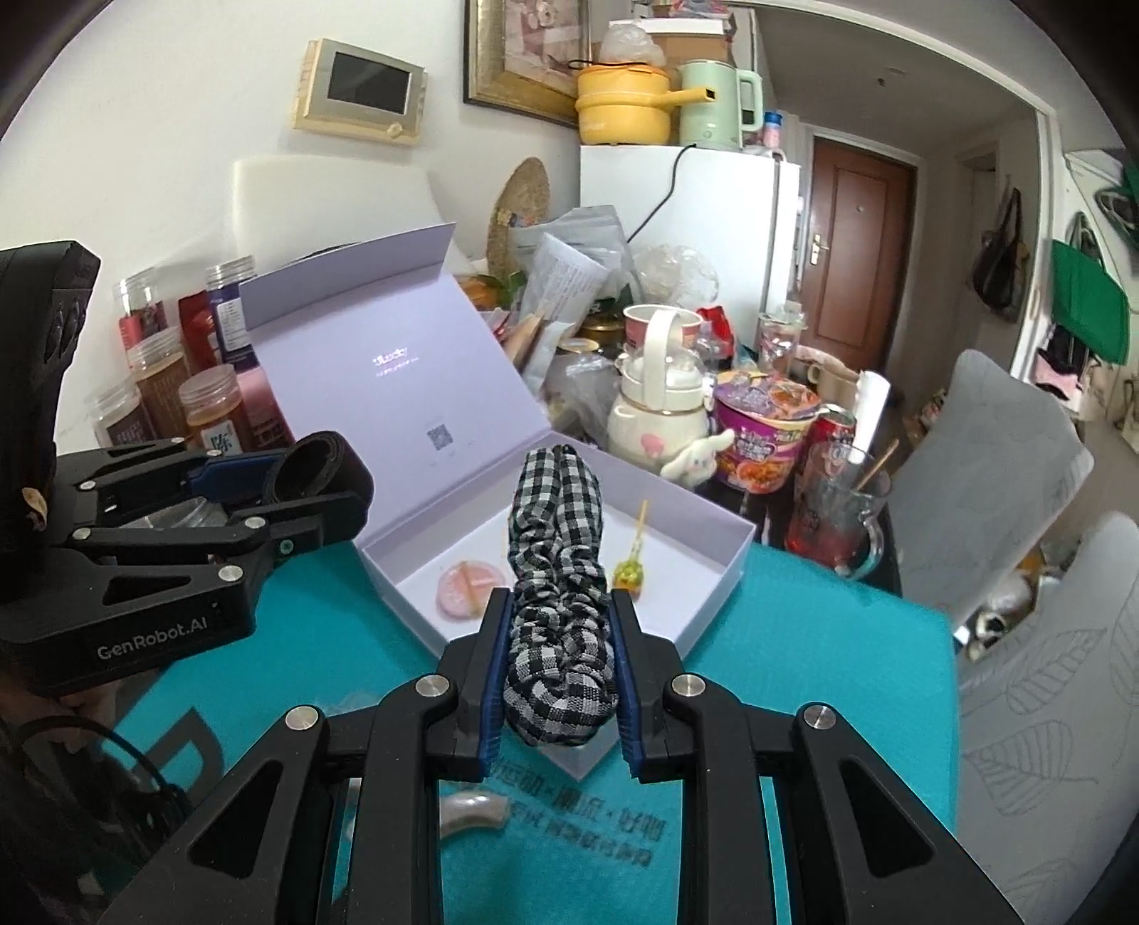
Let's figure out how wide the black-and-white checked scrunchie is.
2.5 cm

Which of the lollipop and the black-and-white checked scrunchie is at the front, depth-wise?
The black-and-white checked scrunchie

